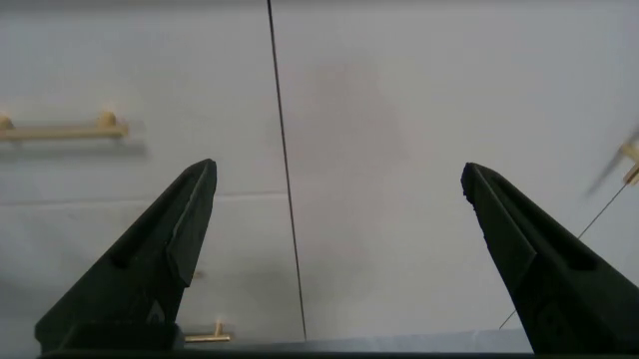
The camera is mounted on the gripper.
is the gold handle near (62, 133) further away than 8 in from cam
Yes.
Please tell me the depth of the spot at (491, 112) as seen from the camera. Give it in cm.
29.4 cm.
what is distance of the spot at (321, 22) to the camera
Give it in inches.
8.9 in.
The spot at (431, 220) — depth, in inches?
16.6 in.
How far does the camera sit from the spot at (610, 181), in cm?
38.4 cm.
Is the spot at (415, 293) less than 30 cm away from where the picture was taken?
No.
